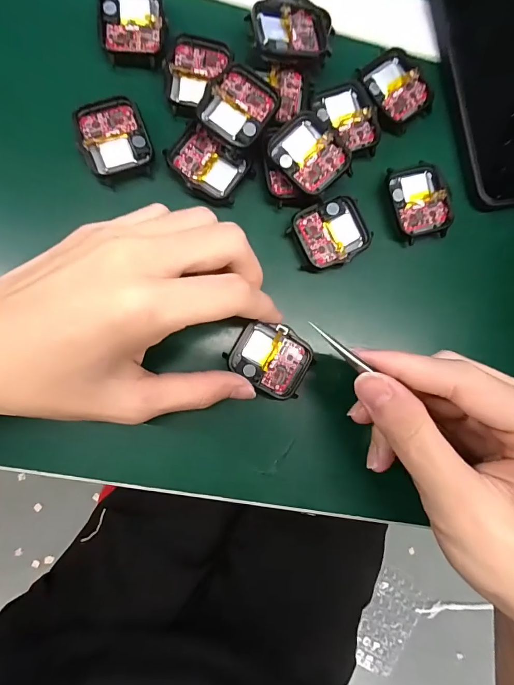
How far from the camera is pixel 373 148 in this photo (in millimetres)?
229

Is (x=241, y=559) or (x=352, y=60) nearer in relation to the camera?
(x=352, y=60)

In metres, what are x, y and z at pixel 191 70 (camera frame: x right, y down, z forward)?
(-0.039, -0.160, 0.216)

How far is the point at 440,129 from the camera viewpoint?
0.241 meters

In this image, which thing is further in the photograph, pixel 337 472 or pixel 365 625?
pixel 365 625

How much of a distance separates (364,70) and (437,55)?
58mm

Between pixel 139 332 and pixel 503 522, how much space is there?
0.168 m

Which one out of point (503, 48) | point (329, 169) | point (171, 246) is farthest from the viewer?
point (503, 48)

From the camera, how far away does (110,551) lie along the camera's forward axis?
358 millimetres

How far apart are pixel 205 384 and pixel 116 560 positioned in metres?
0.269

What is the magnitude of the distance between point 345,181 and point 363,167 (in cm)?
1.4

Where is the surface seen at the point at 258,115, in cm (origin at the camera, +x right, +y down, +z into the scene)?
(0.1, -13.0, 21.0)

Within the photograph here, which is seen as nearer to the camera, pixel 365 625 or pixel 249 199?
pixel 249 199

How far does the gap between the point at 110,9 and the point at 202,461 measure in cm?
26.7

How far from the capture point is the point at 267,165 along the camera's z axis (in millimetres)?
215

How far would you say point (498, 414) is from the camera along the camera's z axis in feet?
0.490

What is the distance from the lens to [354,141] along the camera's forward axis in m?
0.226

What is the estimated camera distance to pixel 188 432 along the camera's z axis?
21.5 cm

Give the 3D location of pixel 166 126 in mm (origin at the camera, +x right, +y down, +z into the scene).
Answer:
(-55, -131, 223)

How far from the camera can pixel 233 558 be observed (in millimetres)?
372

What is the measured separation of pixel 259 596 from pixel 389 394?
294 millimetres

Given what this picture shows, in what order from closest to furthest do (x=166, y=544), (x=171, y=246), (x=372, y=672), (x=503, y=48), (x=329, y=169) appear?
1. (x=171, y=246)
2. (x=329, y=169)
3. (x=503, y=48)
4. (x=166, y=544)
5. (x=372, y=672)

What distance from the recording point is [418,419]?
158mm
